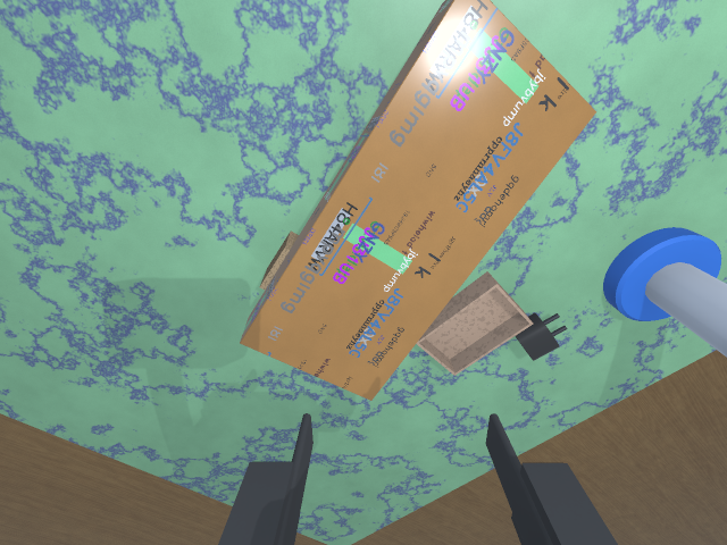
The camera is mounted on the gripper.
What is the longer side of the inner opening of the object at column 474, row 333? around 3.4 in
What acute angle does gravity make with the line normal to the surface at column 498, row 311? around 0°
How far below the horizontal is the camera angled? around 60°
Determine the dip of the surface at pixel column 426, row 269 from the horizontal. around 10°
